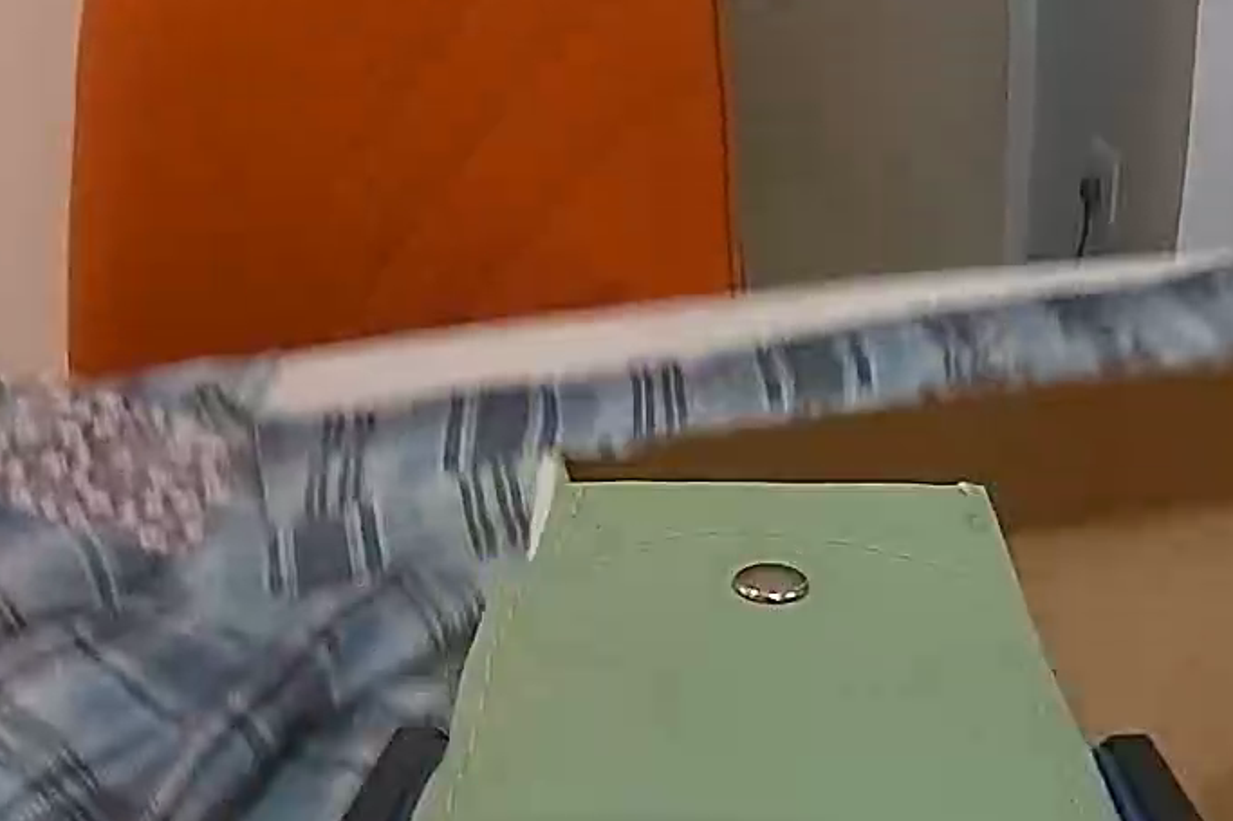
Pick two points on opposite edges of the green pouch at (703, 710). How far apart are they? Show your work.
Physical size ≈ 7.0 cm
Endpoints: (454, 703), (1073, 722)
Size in pixels = √((1073 - 454)² + (722 - 703)²) = 619 px
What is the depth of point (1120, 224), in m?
1.361
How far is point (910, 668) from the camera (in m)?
0.129
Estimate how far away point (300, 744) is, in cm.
23.6
